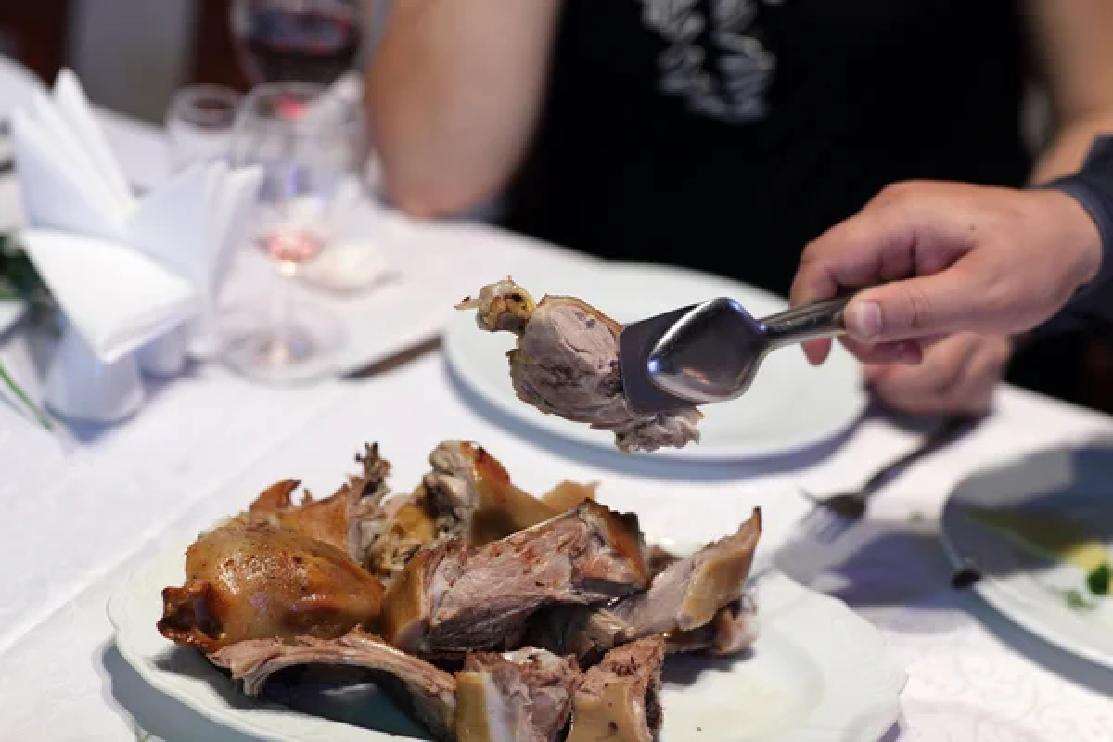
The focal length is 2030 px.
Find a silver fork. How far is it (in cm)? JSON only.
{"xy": [857, 499], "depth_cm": 118.2}
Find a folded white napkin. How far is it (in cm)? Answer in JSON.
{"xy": [119, 253], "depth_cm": 121.5}
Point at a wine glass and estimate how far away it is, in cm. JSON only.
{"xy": [297, 216], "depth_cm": 125.7}
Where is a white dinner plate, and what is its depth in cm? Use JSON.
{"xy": [653, 292], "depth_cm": 136.4}
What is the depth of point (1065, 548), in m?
1.152
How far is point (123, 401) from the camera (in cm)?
118.2
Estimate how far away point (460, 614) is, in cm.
92.6
